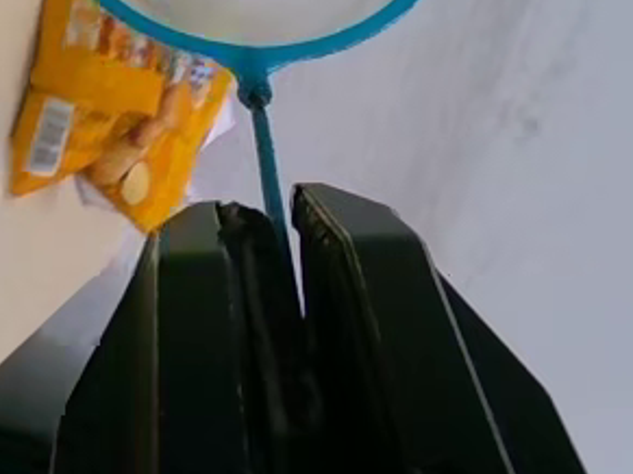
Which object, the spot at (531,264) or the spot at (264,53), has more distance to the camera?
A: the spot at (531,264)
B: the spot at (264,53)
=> A: the spot at (531,264)
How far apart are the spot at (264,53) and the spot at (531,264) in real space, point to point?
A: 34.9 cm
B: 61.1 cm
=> B: 61.1 cm
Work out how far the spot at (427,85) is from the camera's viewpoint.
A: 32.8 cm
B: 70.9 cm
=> B: 70.9 cm
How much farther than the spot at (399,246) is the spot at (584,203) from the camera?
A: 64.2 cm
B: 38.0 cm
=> A: 64.2 cm
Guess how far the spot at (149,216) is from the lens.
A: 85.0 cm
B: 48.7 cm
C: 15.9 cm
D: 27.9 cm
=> B: 48.7 cm
